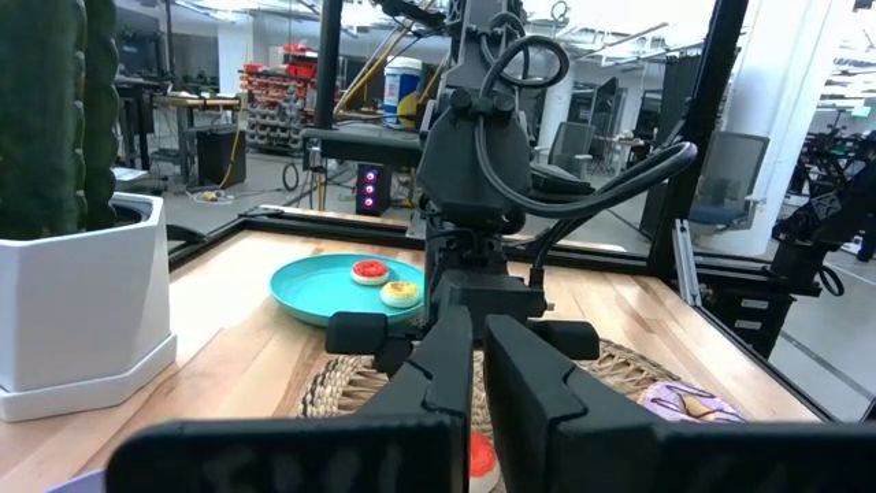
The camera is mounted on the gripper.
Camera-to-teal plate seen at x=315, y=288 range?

Approximately 45.7 cm

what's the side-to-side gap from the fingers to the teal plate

Left 14.2 cm

